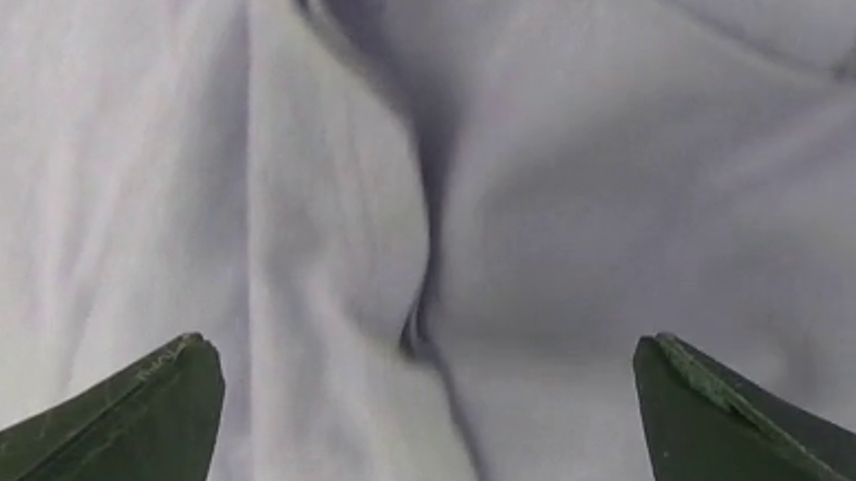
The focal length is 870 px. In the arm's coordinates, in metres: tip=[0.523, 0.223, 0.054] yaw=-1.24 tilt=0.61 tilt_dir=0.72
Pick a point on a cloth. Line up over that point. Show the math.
Cloth: pixel (426, 54)
Going straight down, the gripper lands at: (467, 279)
Error right in the picture ≈ -0.008 m
Error up in the picture ≈ 0.046 m
Picture right, in the arm's axes = (cos(yaw), sin(yaw)) = (cos(-1.24), sin(-1.24)) = (0.325, -0.946)
Picture up, in the arm's axes = (-sin(yaw), cos(yaw)) = (0.946, 0.325)
Move = error right * picture right + error up * picture up = -0.008 * (0.325, -0.946) + 0.046 * (0.946, 0.325) = (0.041, 0.023) m
Target = tip + move = (0.523, 0.223) + (0.041, 0.023) = (0.564, 0.246) m
Distance to move = sqrt(0.041^2 + 0.023^2) = 0.047 m
Lined up before the move (within 0.02 m)? 0.047 >= 0.02, so no
